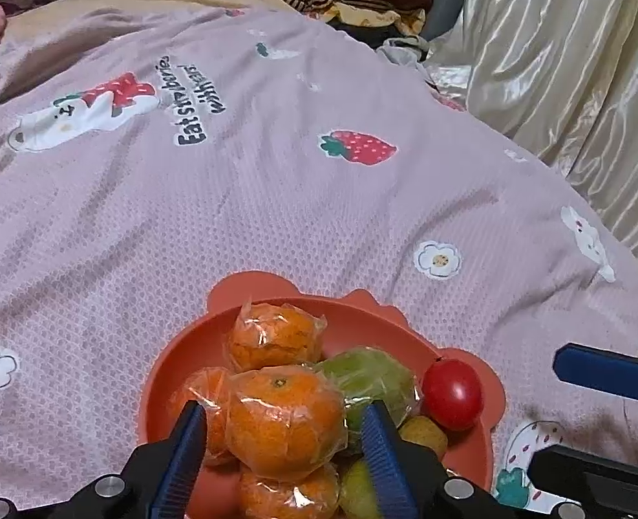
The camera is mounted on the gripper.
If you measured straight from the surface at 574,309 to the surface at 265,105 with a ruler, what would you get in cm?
33.9 centimeters
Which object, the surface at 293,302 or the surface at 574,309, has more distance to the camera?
the surface at 574,309
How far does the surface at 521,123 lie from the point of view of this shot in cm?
128.8 centimeters
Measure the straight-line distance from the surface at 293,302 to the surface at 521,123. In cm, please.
143.8 centimeters
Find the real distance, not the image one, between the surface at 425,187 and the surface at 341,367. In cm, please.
20.2 centimeters
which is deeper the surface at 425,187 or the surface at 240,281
the surface at 425,187
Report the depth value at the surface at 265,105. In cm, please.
37.8 centimeters
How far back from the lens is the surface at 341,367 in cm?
16.1 centimeters
